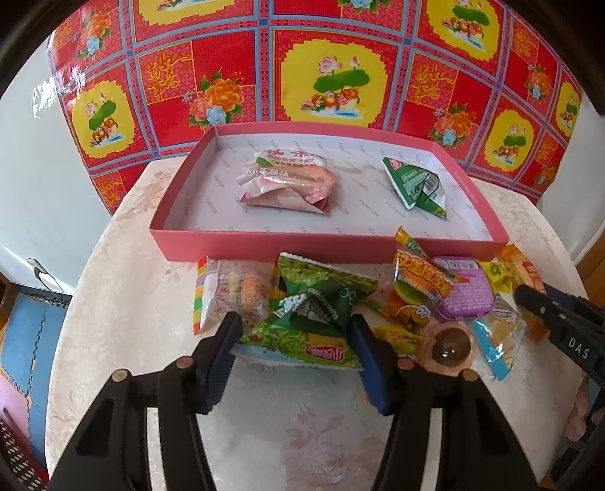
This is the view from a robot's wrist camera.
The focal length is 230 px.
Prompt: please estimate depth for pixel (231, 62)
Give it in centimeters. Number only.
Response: 16.4

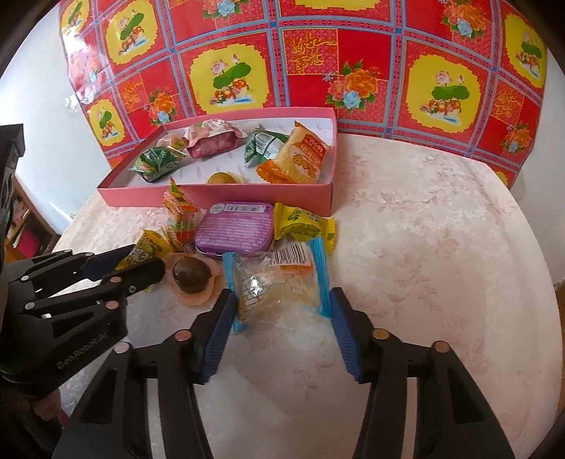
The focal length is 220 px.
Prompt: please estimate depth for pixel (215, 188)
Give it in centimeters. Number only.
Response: 15.8

